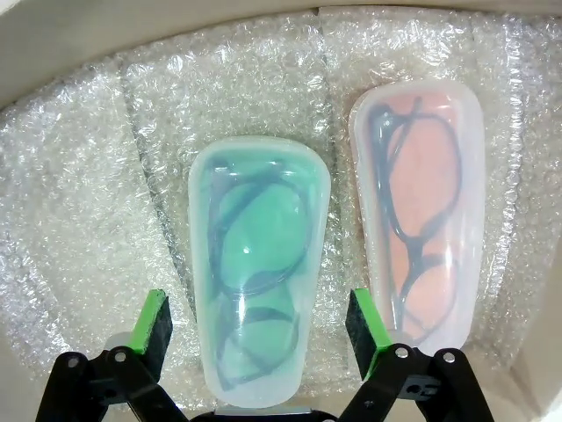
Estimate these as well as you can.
### Depth-wise, the mint green case near (x=259, y=265) or the point at (x=165, y=409): which comes first?
the point at (x=165, y=409)

### Can you estimate how far the mint green case near (x=259, y=265) is from the point at (x=171, y=49)?
about 108 mm

### Could you estimate how far the point at (x=372, y=261) is from the camera?
about 154 mm

### how about the point at (x=475, y=89), is it farther than 300 mm from the camera
Answer yes or no.
no

### Looking at this photo, is the point at (x=171, y=49) farther from the camera than the point at (x=68, y=218)? Answer yes or no.
no

### From where this photo was taken, how far away is the point at (x=40, y=192)?
about 144 mm

